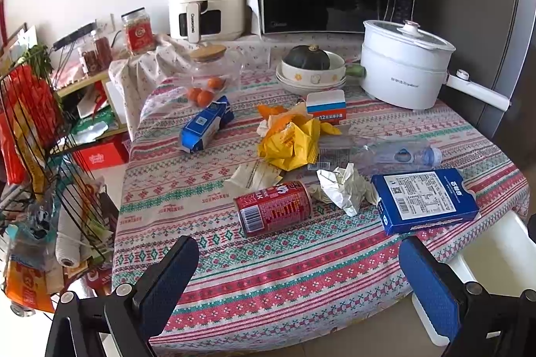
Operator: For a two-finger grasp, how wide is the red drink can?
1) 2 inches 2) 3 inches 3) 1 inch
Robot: 1
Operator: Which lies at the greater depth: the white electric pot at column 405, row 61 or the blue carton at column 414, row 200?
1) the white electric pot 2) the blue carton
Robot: 1
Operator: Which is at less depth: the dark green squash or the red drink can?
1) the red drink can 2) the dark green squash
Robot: 1
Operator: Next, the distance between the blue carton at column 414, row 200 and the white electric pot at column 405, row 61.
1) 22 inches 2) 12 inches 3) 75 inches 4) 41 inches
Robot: 2
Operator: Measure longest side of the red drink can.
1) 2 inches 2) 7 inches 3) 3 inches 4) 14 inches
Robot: 3
